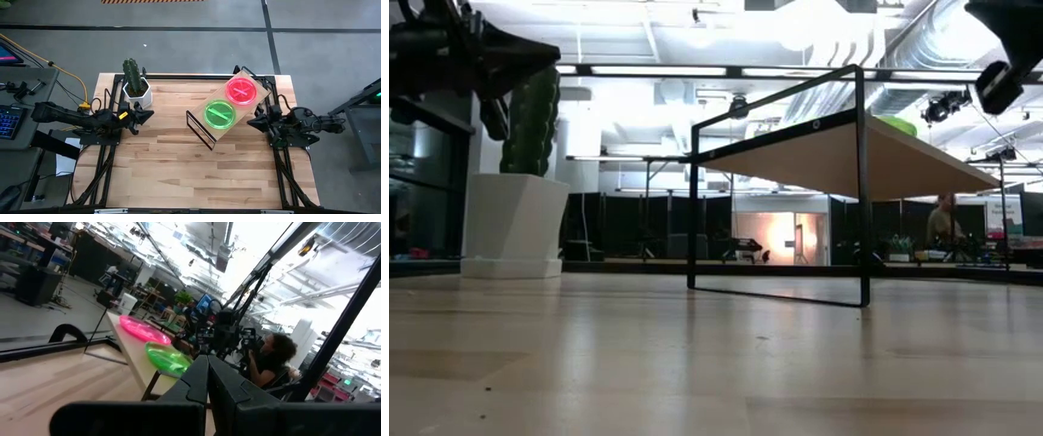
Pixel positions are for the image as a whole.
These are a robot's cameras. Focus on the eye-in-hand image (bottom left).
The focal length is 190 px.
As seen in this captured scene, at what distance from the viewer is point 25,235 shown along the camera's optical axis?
3.092 m

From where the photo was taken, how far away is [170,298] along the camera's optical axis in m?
5.458

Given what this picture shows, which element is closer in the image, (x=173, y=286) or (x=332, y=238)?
(x=332, y=238)

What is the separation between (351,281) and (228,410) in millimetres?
4663

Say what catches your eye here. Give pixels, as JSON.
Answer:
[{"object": "seated person", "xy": [271, 359]}]

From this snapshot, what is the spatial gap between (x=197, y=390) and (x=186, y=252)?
5.836 m

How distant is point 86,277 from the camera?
548.0 centimetres

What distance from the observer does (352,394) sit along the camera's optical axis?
441.5cm

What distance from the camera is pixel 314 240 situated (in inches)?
121.30

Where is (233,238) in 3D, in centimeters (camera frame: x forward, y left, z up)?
(441.5, -94.9, 212.3)

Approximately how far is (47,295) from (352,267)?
516.0 centimetres

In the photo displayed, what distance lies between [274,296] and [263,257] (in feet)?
7.784

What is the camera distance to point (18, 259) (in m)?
2.853

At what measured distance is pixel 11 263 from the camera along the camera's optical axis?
9.735 feet

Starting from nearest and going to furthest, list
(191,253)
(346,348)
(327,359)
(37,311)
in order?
1. (327,359)
2. (37,311)
3. (346,348)
4. (191,253)

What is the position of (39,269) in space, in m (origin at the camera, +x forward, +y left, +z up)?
(2.910, 2.327, 0.936)

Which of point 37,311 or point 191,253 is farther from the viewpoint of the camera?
point 191,253

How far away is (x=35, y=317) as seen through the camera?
264.3 cm
